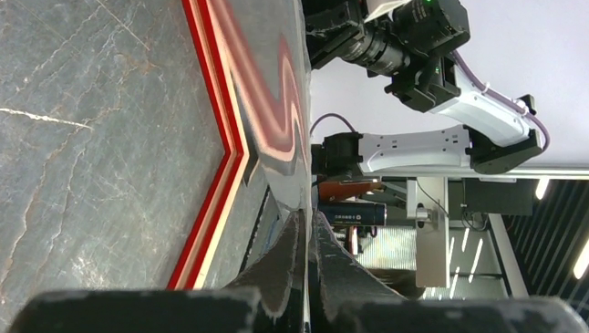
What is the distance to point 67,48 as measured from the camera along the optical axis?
222mm

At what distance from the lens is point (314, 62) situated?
0.415 m

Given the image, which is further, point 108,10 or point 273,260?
point 108,10

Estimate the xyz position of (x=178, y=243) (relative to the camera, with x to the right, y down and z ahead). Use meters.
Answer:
(-0.101, 0.067, 0.349)

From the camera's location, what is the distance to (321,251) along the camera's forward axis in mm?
102

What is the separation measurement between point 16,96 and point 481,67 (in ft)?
3.067

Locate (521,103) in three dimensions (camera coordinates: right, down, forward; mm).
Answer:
(344, -95, 579)

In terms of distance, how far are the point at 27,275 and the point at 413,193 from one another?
1.158 meters

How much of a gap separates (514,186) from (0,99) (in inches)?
53.81

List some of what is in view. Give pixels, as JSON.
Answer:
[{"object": "thin clear reflective pane", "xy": [271, 34]}]

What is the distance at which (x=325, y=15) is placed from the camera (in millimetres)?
364

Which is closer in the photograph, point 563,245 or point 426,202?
point 426,202

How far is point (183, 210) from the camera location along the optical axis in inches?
14.14

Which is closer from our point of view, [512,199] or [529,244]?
[512,199]

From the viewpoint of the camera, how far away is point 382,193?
4.301 feet

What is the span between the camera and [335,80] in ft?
3.351

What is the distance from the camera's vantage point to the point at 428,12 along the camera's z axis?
0.386 metres

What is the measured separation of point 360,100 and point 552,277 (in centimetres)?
324.2
